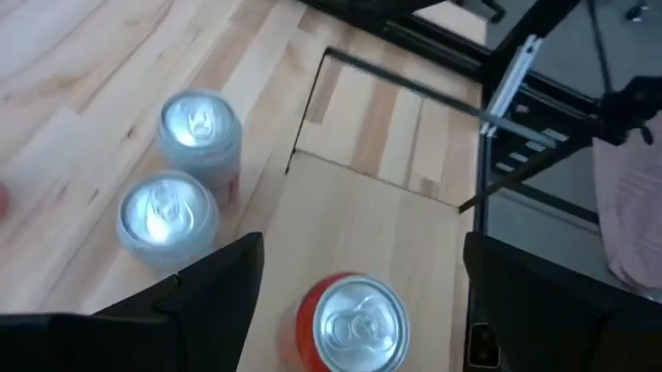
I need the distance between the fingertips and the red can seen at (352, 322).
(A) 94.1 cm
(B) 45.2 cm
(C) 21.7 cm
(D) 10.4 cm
(D)

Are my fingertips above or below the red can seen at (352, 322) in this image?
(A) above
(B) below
(A)

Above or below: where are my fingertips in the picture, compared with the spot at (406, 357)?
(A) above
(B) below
(A)

